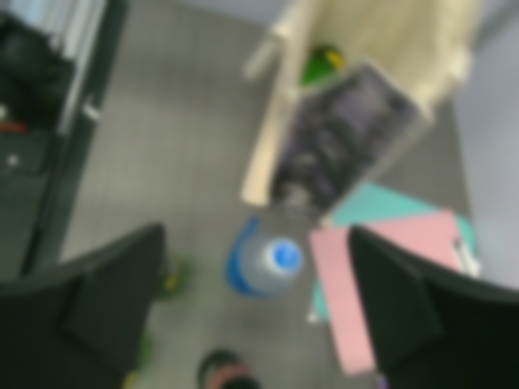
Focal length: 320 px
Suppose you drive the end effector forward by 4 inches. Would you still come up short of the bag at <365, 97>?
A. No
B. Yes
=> B.
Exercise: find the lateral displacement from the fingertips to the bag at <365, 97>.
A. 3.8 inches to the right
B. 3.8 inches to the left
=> A.
